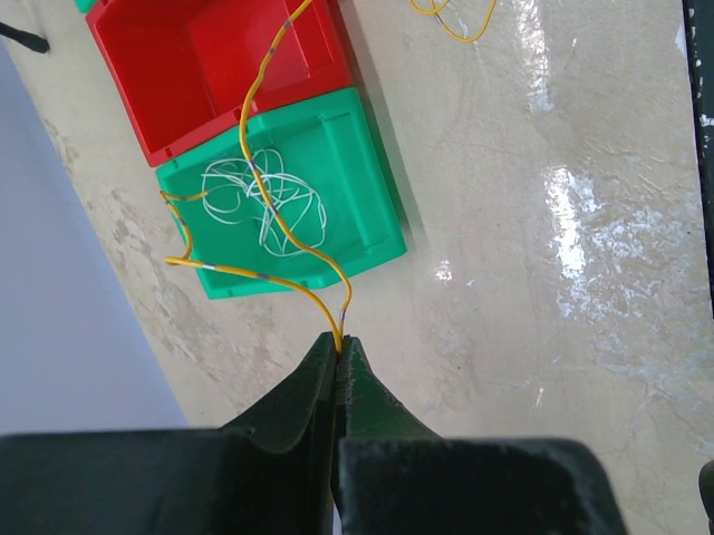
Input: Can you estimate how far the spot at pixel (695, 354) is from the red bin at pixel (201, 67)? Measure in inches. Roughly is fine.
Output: approx. 17 inches
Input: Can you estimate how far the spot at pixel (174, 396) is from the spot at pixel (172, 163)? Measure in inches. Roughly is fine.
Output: approx. 20 inches
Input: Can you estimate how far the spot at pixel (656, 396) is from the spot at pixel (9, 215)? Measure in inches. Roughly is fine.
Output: approx. 30 inches
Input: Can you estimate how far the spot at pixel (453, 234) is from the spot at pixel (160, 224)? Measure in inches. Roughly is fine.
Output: approx. 15 inches
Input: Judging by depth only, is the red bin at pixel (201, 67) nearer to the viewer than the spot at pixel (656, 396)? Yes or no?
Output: no
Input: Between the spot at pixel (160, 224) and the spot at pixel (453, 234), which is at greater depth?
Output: the spot at pixel (160, 224)
